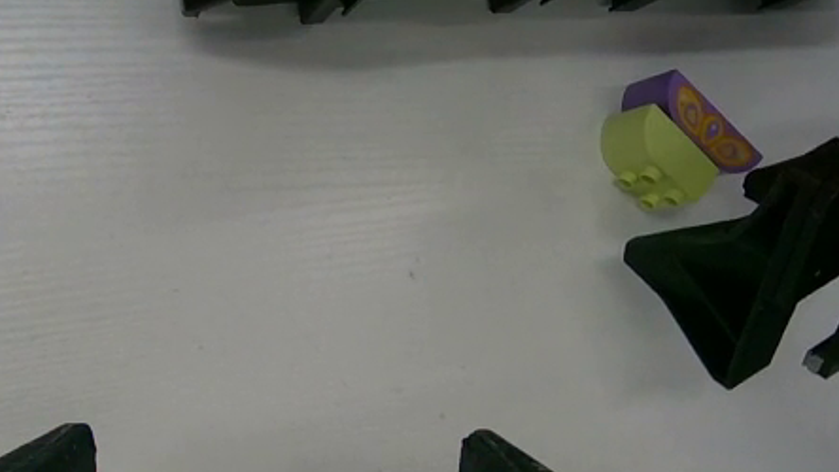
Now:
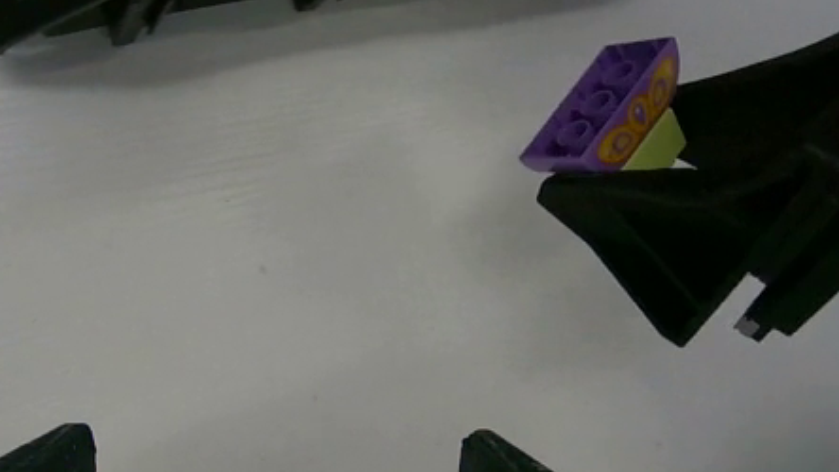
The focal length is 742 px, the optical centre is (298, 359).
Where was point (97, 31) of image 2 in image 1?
[285, 6]
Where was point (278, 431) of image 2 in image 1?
[399, 444]
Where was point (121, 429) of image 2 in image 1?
[243, 415]
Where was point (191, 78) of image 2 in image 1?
[372, 67]
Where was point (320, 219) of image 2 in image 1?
[478, 232]
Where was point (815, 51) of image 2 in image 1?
moved
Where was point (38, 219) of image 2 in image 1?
[197, 189]
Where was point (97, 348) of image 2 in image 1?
[233, 328]
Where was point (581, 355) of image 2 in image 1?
[727, 418]
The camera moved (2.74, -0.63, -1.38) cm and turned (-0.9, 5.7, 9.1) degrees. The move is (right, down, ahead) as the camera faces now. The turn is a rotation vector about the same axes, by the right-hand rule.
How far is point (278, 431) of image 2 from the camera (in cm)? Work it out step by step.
Match in image 1: (399, 444)
Lens distortion: small
With the camera's turn undone = (399, 444) rotated by (0.9, -5.7, -9.1) degrees = (336, 420)
Disparity in x = 336 − 278 = 58 px
Pixels from centre = 336 − 298 = 38 px
Depth = (focal length × move right − pixels from centre × move ahead) / disparity = (742 × 2.74 − 38 × (-1.38)) / 58 = (2033.08 − (-52.44)) / 58 = 2085.52 / 58 = 36.0 cm
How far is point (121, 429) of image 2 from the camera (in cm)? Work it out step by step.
Match in image 1: (243, 415)
Lens distortion: small
With the camera's turn undone = (243, 415) rotated by (0.9, -5.7, -9.1) degrees = (177, 418)
Disparity in x = 177 − 121 = 56 px
Pixels from centre = 177 − 298 = -121 px
Depth = (focal length × move right − pixels from centre × move ahead) / disparity = (742 × 2.74 − (-121) × (-1.38)) / 56 = (2033.08 − 166.98) / 56 = 1866.1 / 56 = 33.3 cm
